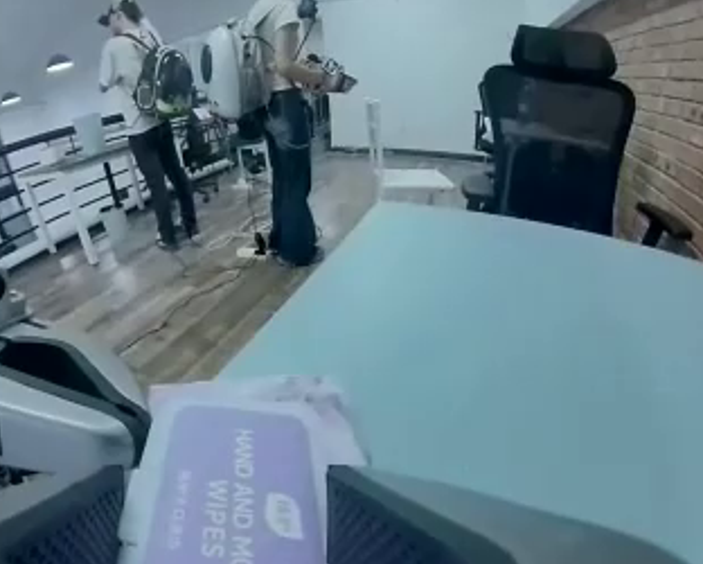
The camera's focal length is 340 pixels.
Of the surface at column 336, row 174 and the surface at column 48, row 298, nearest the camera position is the surface at column 48, row 298.
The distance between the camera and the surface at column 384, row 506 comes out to 7.1 cm.
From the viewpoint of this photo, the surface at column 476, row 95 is 428.3 cm away.
